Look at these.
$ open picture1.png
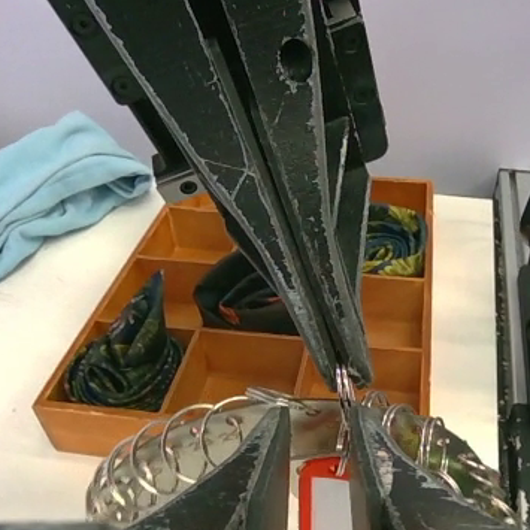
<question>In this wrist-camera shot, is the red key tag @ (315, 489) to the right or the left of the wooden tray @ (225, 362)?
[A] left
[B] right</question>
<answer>B</answer>
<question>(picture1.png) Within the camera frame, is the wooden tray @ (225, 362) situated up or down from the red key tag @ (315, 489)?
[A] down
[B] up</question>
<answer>B</answer>
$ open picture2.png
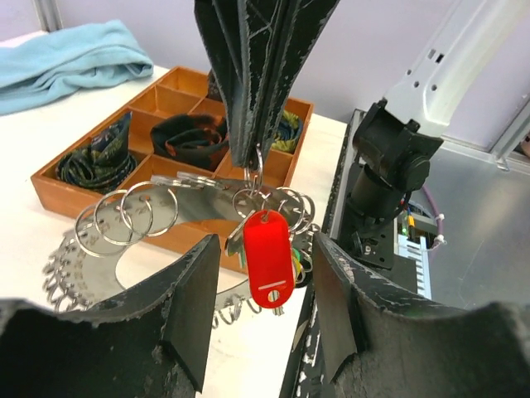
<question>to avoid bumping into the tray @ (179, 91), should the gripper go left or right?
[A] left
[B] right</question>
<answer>B</answer>
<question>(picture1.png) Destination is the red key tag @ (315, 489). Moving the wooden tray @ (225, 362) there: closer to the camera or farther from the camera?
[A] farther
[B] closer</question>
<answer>B</answer>
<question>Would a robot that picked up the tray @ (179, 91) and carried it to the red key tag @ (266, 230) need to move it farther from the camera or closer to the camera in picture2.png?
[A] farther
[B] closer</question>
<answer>B</answer>
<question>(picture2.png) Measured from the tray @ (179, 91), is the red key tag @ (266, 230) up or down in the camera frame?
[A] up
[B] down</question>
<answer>B</answer>
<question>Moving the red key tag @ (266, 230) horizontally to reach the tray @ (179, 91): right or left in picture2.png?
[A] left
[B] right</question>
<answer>A</answer>
